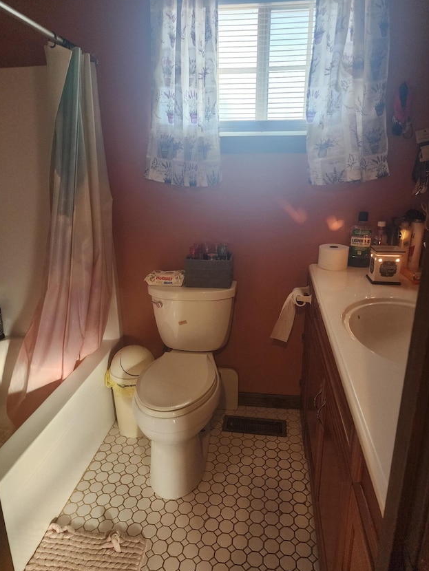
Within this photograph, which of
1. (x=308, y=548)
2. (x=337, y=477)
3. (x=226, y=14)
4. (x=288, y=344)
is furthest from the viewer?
(x=288, y=344)

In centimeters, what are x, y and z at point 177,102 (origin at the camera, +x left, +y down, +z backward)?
(16, -81, -158)

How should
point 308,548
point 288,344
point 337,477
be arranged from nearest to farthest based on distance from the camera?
point 337,477, point 308,548, point 288,344

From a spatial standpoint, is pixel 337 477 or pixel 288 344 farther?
pixel 288 344

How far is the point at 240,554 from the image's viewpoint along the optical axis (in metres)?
1.35

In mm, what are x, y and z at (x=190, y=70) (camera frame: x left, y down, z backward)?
(104, -933, -1541)

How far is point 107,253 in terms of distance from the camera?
5.79ft

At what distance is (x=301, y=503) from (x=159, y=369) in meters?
0.85

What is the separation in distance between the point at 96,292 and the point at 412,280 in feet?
4.56

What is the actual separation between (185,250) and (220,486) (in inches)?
45.0

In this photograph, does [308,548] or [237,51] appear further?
[237,51]

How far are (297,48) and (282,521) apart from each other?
6.72 feet

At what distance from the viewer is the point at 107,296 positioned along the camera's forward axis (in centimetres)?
181

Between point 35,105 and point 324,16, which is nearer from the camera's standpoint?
point 324,16

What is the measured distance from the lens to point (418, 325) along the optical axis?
34cm

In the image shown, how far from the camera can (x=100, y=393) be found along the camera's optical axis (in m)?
1.84

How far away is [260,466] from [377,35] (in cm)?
195

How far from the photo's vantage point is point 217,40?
1.53 metres

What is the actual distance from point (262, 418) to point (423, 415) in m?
1.80

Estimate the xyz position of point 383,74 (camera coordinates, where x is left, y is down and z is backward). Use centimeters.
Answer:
(-69, -86, -145)

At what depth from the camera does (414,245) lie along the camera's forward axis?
1.54 meters

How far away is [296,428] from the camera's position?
1943mm

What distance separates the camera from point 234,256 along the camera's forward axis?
1.87m
